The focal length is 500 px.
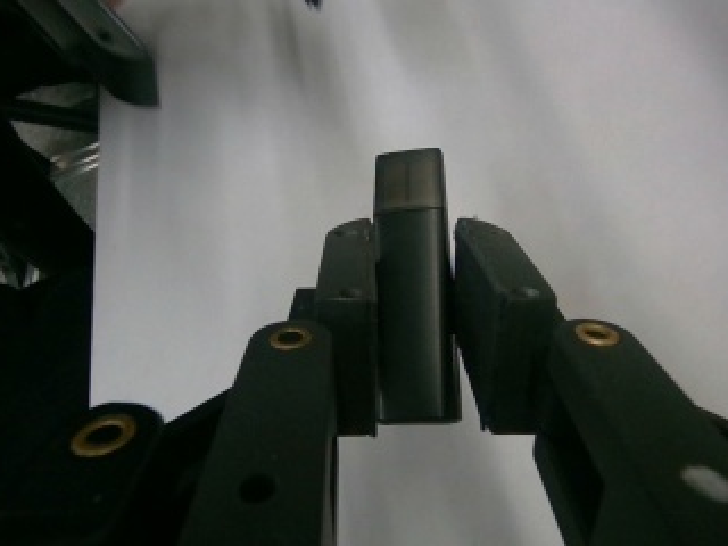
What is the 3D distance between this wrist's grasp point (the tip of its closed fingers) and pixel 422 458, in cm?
5.8

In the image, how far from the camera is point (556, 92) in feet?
0.593

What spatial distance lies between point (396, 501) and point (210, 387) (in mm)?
76

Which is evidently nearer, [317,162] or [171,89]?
[317,162]

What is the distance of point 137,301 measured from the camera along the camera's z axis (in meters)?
0.201

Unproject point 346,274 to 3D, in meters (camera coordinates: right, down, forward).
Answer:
(-0.003, 0.000, 0.086)

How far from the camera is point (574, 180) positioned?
16.4 cm

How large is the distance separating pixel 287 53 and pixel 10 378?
0.664 feet

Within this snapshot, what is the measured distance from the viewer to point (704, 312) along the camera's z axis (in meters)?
0.136

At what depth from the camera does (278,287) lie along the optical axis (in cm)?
18.3

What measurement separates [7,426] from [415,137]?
0.216m

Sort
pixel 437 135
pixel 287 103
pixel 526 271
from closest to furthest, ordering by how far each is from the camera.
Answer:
pixel 526 271, pixel 437 135, pixel 287 103

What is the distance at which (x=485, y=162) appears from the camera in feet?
0.584

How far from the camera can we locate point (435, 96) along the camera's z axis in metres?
0.197

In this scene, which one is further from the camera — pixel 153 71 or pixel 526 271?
pixel 153 71

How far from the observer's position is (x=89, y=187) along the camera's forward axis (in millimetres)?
1244

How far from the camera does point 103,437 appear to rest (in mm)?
62

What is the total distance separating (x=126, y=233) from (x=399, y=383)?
0.567ft

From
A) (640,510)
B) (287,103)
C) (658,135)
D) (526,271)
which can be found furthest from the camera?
(287,103)

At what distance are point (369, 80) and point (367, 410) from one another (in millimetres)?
167

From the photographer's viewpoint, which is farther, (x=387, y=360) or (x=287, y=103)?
(x=287, y=103)

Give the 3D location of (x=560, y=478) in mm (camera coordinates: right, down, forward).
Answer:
(29, 30, 71)

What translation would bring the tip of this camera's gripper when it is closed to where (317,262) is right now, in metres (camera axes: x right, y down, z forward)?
(-0.029, -0.010, 0.070)

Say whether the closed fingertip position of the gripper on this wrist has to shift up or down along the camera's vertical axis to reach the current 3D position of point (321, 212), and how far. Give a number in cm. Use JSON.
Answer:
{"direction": "up", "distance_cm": 3.0}

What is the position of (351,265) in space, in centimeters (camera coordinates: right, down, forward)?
(-0.2, -0.1, 8.9)

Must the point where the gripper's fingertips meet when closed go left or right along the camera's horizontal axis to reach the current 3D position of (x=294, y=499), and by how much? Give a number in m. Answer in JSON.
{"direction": "left", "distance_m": 0.019}

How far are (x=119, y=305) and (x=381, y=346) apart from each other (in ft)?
0.496
